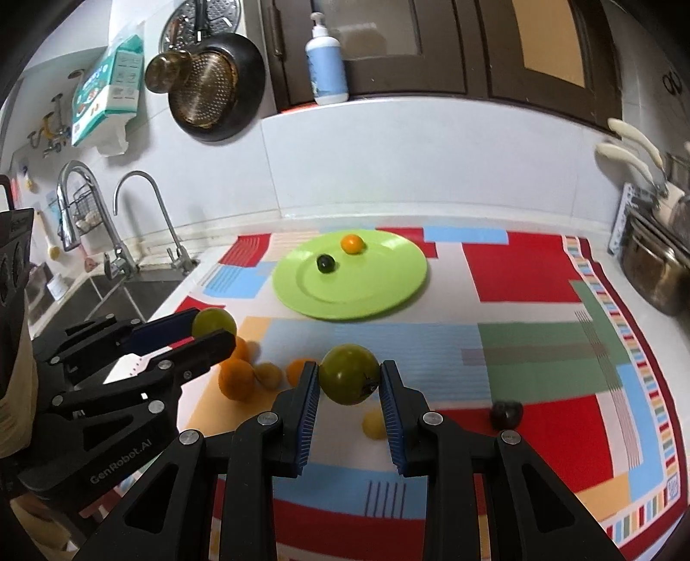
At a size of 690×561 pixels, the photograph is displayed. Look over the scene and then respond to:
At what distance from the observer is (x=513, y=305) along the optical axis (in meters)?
0.297

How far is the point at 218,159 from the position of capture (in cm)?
43.7

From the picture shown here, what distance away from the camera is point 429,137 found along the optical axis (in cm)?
36.0

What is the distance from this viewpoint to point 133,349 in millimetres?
114

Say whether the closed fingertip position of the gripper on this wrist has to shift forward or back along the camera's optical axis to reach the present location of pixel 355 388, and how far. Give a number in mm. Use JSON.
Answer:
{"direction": "back", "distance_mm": 23}

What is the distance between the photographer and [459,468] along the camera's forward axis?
0.172 feet

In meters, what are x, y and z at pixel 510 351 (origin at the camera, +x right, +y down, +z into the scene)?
(0.175, 0.059, 0.246)

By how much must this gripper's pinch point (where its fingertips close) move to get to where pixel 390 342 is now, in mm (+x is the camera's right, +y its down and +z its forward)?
(43, 13, 152)

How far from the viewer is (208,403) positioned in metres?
0.239

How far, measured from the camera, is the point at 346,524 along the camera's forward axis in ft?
0.468

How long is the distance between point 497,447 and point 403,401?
0.117 feet

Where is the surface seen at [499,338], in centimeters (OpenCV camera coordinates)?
(16.9, 4.7, 26.2)

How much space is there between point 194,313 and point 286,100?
0.468 metres

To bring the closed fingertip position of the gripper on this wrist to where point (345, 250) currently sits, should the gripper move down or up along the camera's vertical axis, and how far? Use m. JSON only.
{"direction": "up", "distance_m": 0.110}

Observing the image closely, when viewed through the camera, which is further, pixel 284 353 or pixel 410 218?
pixel 410 218

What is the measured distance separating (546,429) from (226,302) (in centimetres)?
43.7

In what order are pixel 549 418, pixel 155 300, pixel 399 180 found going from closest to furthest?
pixel 549 418, pixel 399 180, pixel 155 300

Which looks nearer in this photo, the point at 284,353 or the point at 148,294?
the point at 284,353

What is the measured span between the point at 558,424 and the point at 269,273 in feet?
1.457

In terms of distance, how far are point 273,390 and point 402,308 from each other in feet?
0.585

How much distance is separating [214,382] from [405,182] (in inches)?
16.38

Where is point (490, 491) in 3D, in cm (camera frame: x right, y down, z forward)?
(4.1, 5.6, 5.3)

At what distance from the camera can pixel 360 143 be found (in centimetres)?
38.9

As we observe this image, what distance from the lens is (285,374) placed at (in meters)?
0.263

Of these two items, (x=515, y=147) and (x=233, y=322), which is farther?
(x=515, y=147)

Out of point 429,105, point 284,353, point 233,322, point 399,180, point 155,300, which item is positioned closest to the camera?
point 233,322

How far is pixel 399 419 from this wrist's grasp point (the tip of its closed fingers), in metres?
0.056
